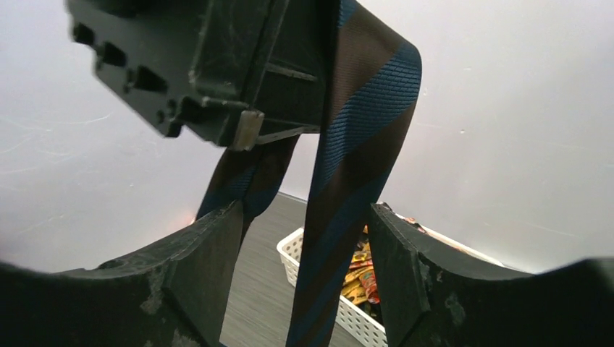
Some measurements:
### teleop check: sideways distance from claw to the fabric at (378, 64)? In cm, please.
right: 2.9 centimetres

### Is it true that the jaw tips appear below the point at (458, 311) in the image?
no

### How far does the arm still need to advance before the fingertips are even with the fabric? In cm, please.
2.3 centimetres

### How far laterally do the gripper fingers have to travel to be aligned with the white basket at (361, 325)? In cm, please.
right: 7.5 centimetres

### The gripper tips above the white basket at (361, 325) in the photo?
yes

